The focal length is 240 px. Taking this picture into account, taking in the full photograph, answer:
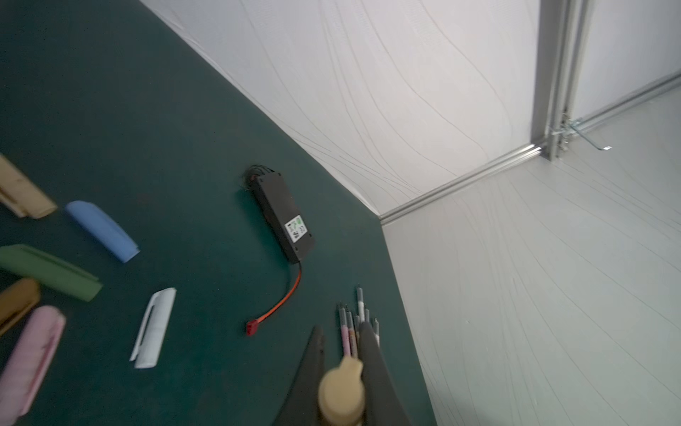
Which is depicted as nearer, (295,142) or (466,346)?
(295,142)

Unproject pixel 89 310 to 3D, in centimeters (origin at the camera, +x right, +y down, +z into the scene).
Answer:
(-18.4, 7.4, 17.8)

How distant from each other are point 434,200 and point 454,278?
0.26m

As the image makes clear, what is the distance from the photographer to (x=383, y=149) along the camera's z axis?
2.201ft

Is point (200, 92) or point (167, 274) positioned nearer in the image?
point (167, 274)

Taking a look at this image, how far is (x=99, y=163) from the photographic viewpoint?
0.22m

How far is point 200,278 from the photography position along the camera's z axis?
10.11 inches

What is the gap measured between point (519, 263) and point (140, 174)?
0.85 metres

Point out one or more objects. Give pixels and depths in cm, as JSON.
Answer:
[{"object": "short tan plastic pen cap", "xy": [341, 394], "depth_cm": 6.3}]

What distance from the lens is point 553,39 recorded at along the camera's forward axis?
498 millimetres

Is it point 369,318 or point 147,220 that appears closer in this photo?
point 147,220

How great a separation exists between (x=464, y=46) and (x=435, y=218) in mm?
518

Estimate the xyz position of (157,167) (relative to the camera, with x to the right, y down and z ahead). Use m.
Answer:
(-0.200, -0.039, 0.268)

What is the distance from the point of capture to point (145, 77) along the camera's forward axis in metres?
0.30

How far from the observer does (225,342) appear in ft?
0.82

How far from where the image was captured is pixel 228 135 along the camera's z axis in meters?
0.39

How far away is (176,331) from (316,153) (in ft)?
1.61

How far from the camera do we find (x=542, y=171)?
0.73 m
